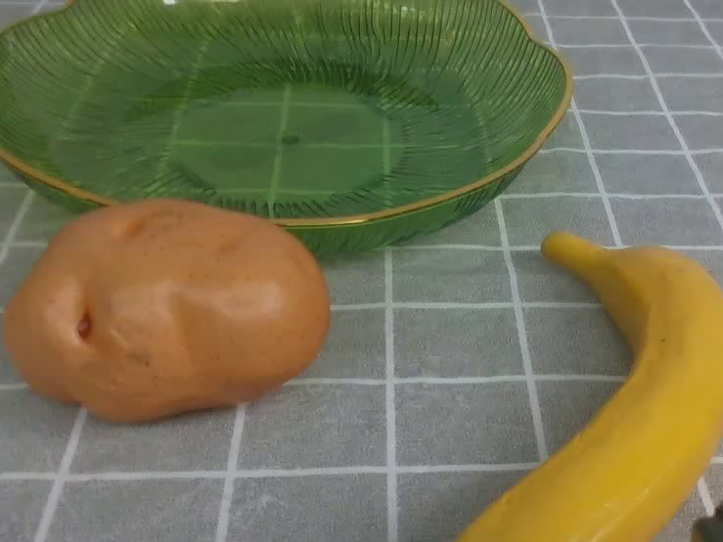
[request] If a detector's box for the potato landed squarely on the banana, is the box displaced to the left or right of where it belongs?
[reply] right
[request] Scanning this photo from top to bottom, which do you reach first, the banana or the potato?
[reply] the potato
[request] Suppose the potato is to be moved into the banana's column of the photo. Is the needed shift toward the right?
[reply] yes
